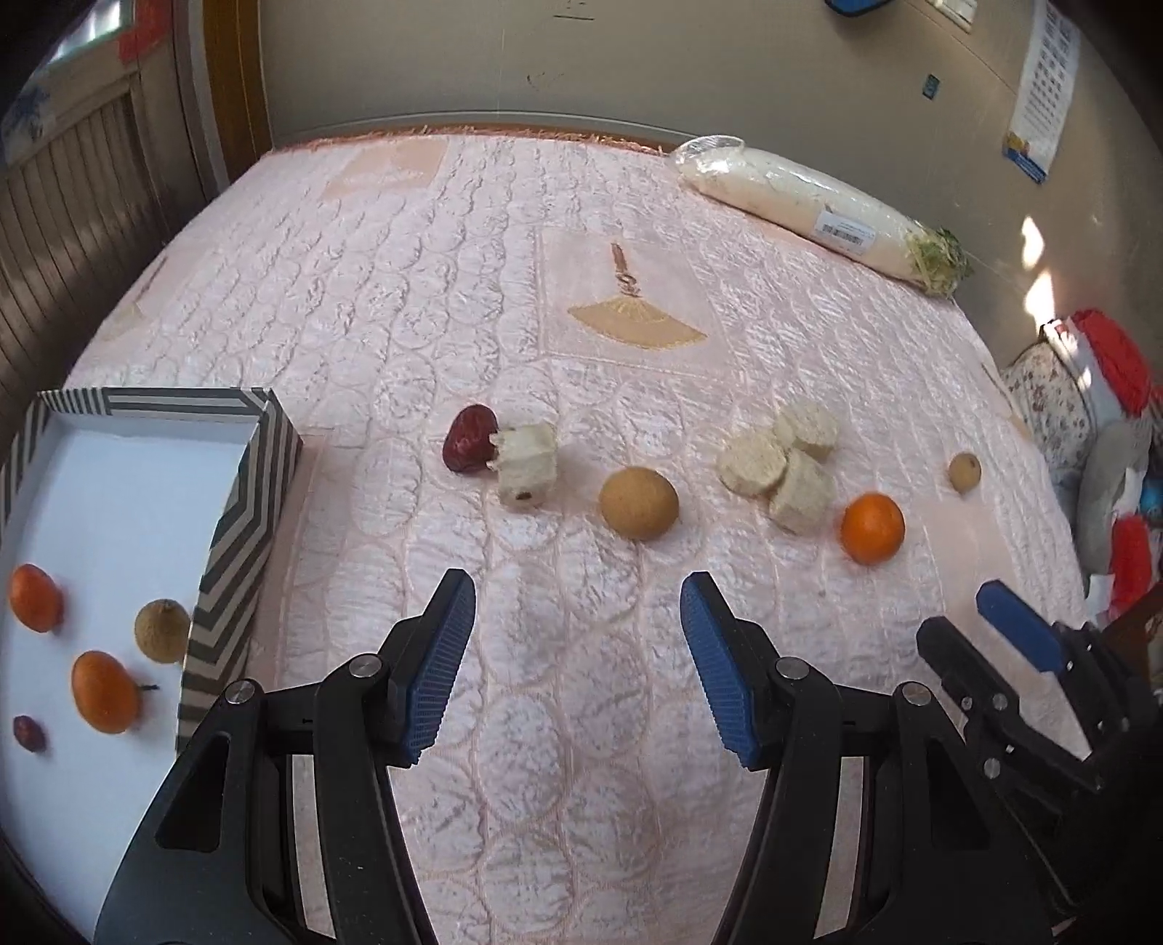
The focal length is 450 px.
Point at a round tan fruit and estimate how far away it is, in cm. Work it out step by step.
Pixel: (638, 502)
Endpoints: (610, 475), (666, 531)
Apparent size = √((666 - 610)² + (531 - 475)²) = 79 px
Actual size ≈ 2.8 cm
Distance = focal length × actual size / apparent size = 450 × 2.8 / 79 = 15.9 cm
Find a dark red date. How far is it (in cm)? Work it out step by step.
Pixel: (469, 437)
Endpoints: (466, 473), (474, 404)
Apparent size = √((474 - 466)² + (473 - 404)²) = 69 px
Actual size ≈ 2.6 cm
Distance = focal length × actual size / apparent size = 450 × 2.6 / 69 = 17.0 cm
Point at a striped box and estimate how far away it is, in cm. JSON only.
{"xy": [240, 538], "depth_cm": 11.7}
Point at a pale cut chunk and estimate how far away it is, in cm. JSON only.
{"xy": [524, 465], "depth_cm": 15.0}
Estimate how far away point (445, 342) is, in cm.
20.2
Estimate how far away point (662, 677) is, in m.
0.139
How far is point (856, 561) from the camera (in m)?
0.172
